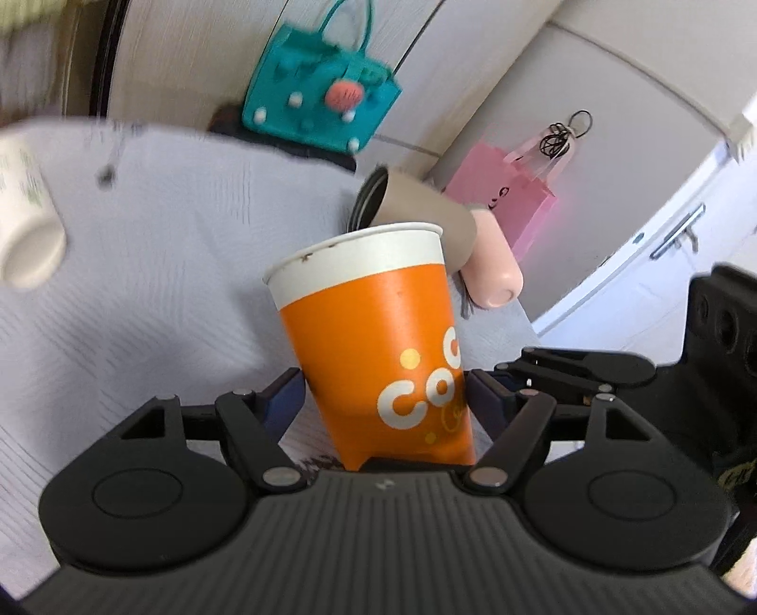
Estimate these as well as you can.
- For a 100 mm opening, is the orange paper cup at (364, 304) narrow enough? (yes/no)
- yes
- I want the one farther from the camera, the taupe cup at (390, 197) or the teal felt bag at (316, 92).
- the teal felt bag
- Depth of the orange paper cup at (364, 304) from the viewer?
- ~128 mm
